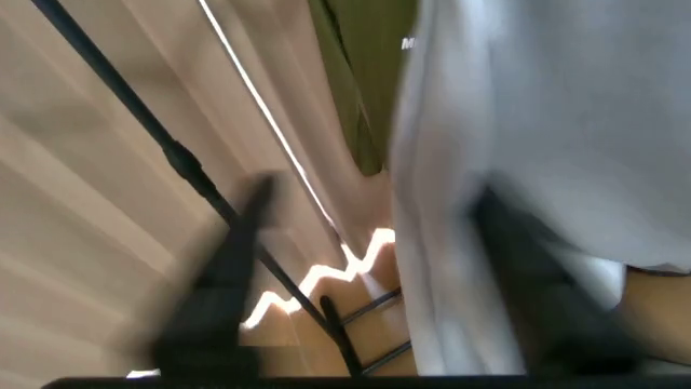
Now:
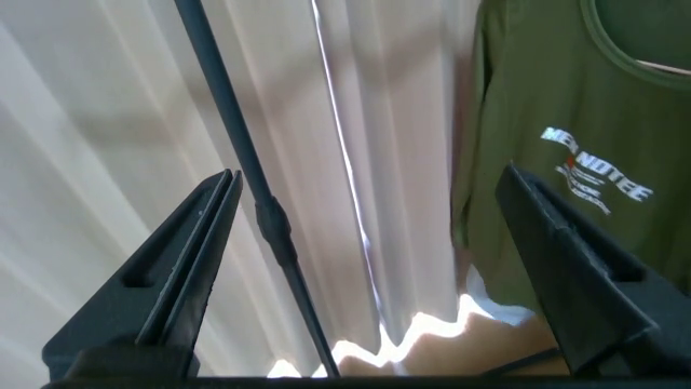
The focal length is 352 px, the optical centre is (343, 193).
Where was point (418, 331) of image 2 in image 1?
[378, 243]
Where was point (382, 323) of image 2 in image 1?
[344, 244]
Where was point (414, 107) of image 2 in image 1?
[305, 44]
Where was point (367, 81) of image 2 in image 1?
[255, 29]
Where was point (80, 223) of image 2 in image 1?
[45, 205]
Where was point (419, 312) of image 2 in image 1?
[377, 229]
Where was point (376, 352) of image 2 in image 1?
[344, 269]
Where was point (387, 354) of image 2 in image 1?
[354, 269]
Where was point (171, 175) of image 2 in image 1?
[109, 147]
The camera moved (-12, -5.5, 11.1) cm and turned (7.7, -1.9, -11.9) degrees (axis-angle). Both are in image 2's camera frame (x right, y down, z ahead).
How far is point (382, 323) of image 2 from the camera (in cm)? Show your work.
Match in image 1: (344, 244)
Lens distortion: small
Corrected for the turn = (344, 244) rotated by (-7.7, 1.9, 11.9) degrees = (340, 294)
Shift in x = 340 - 382 = -42 px
Pixels from centre = 340 - 343 = -3 px
Depth = (focal length * move right - pixels from centre * move ahead) / shift = (352 * (-12) - (-3) * 11.1) / (-42) = (-4224 - (-33.3)) / (-42) = -4190.7 / (-42) = 99.8 cm
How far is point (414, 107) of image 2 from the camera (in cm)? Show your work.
Match in image 1: (305, 44)
Lens distortion: small
Corrected for the turn = (305, 44) rotated by (-7.7, 1.9, 11.9) degrees = (343, 94)
Shift in x = 343 - 414 = -71 px
Pixels from centre = 343 - 343 = 0 px
Depth = (focal length * move right - pixels from centre * move ahead) / shift = (352 * (-12) - 0 * 11.1) / (-71) = (-4224 - 0) / (-71) = -4224 / (-71) = 59.5 cm
